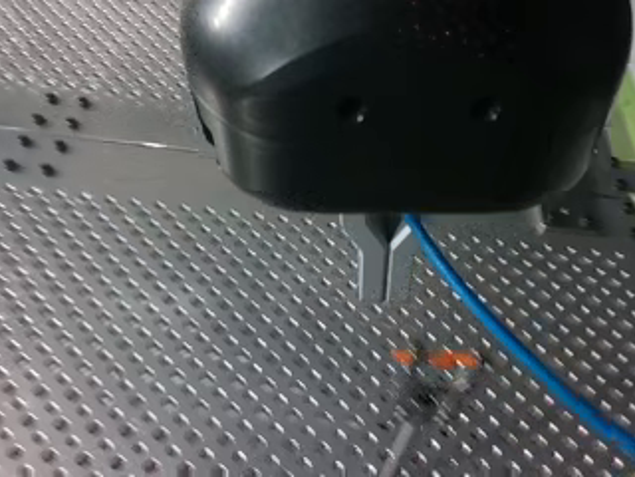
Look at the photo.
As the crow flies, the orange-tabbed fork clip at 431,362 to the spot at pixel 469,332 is 4.2 cm.
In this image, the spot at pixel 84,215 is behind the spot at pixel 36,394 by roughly 9.6 cm.
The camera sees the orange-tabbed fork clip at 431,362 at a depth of 41.6 cm.
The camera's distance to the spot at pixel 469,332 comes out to 43.7 cm.
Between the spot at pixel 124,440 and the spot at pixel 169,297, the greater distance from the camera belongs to the spot at pixel 169,297.
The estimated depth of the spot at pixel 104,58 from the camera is 61.8 cm.
